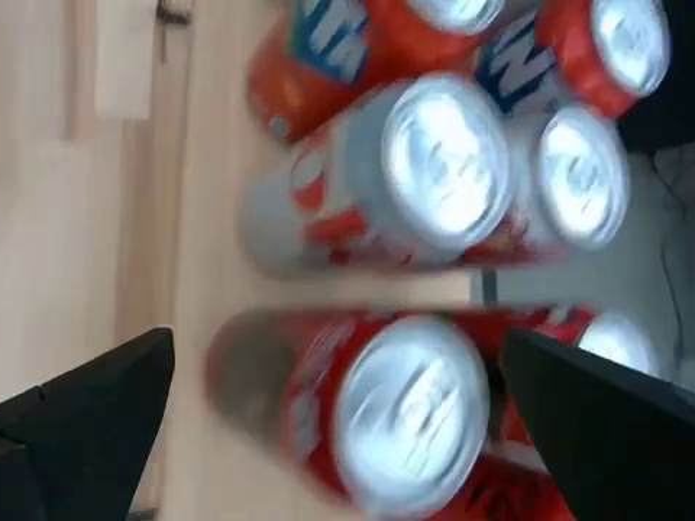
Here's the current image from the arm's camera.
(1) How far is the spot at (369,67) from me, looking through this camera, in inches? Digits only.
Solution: 7.2
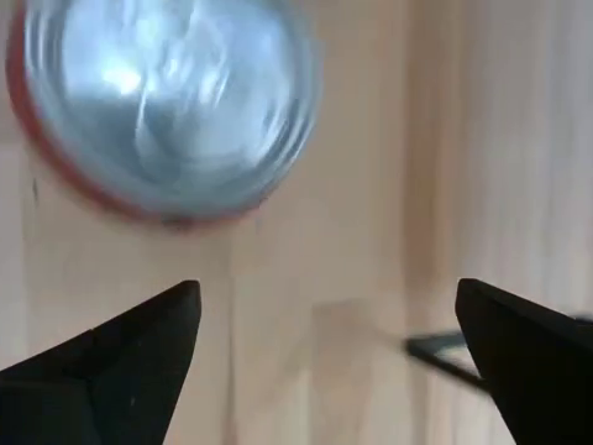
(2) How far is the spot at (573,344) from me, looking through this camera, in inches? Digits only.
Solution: 2.7
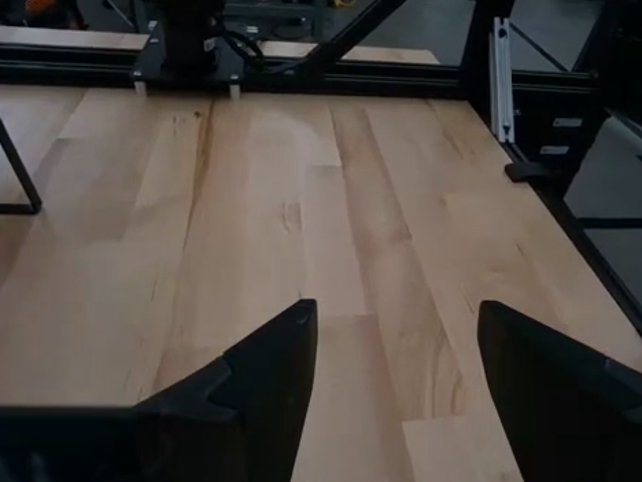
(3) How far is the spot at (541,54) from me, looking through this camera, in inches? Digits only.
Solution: 124.8
